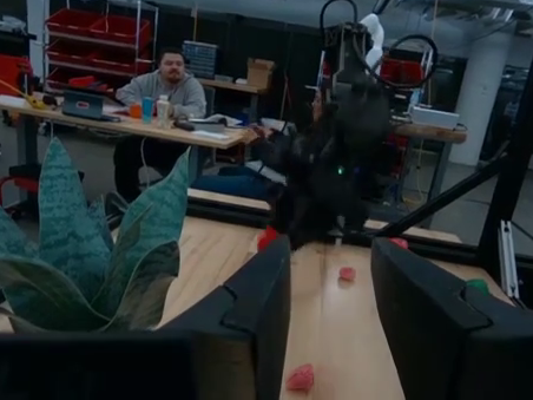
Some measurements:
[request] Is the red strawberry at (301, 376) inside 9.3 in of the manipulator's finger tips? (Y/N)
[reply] N.
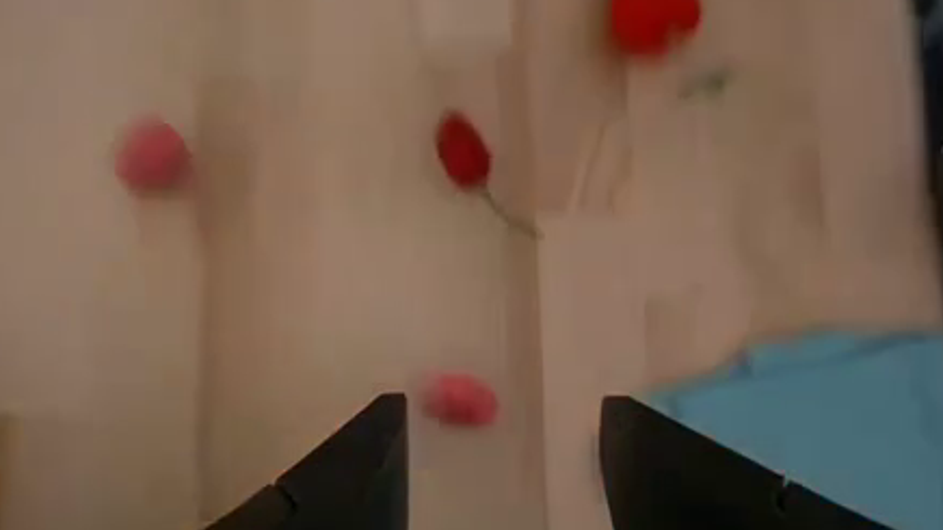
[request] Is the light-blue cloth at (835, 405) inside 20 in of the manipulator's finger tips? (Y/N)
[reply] Y.
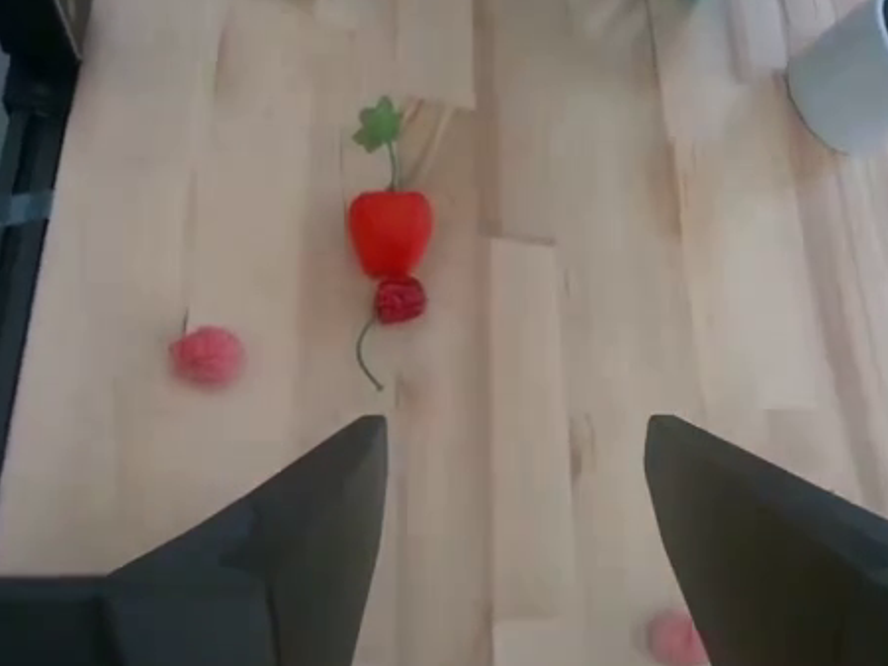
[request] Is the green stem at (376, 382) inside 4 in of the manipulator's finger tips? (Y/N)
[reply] N.
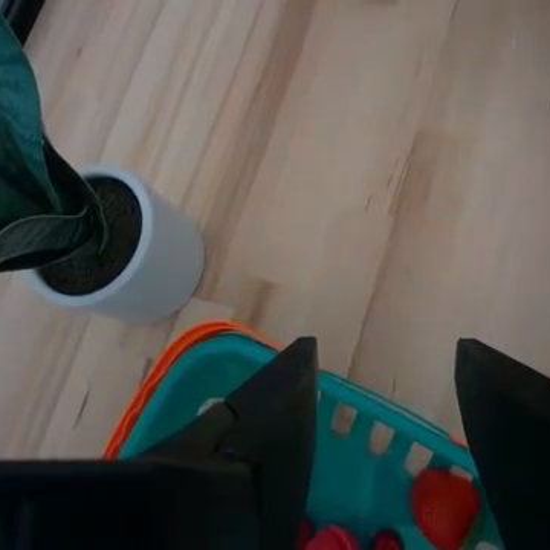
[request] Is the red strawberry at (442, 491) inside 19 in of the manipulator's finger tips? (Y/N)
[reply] Y.
